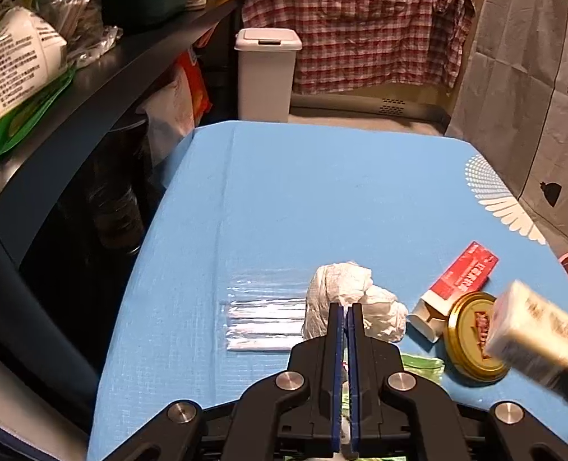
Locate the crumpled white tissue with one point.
(354, 296)
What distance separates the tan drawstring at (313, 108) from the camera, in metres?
No tan drawstring in view, so I can't say.
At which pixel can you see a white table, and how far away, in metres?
I'd need a view that shows the white table, and this one doesn't.
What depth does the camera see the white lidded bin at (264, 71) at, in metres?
About 0.939 metres from the camera.
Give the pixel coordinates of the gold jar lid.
(469, 338)
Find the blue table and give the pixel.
(335, 192)
